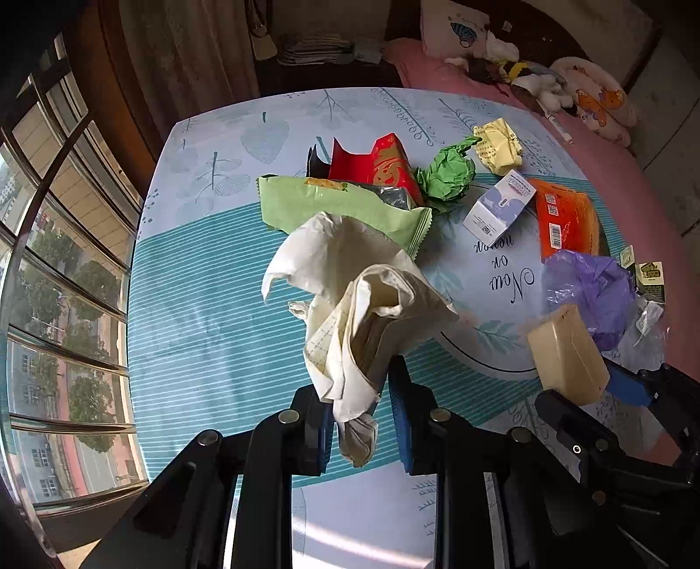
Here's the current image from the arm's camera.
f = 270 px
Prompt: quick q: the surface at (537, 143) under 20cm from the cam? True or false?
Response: false

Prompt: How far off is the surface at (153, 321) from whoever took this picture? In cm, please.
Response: Somewhere near 16.9cm.

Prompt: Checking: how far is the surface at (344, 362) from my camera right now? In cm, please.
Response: Around 8.0cm.

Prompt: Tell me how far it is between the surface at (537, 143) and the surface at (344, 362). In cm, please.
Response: My estimate is 47.3cm.

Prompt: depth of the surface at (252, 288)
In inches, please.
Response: 7.2in from the camera.

